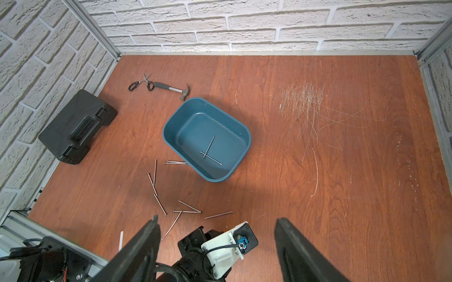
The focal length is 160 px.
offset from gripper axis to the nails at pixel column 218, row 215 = left 0.2 cm and down 25.4 cm
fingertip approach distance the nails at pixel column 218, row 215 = 21.5 cm
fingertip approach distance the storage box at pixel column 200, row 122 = 42.4 cm
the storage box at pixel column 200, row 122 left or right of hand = left
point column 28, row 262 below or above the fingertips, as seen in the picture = below
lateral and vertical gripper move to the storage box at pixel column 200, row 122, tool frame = left 6.4 cm and down 10.0 cm
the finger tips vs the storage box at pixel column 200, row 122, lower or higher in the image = lower
